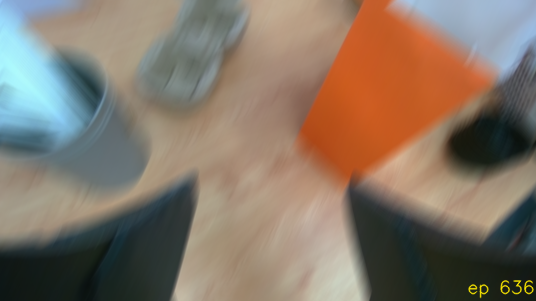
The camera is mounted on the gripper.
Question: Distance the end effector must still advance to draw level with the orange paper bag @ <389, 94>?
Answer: roughly 118 millimeters

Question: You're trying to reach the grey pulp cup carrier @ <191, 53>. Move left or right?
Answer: left

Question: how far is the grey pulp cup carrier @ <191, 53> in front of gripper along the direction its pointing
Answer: roughly 297 millimeters

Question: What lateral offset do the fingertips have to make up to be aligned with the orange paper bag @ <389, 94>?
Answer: 107 millimeters to the right

